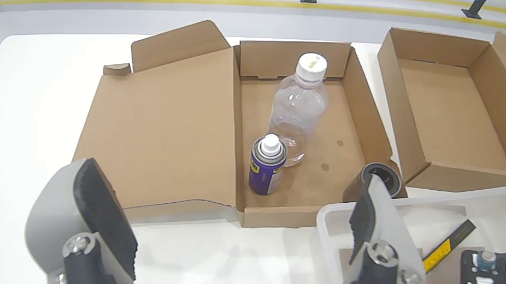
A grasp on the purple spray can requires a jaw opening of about 4 centimeters.
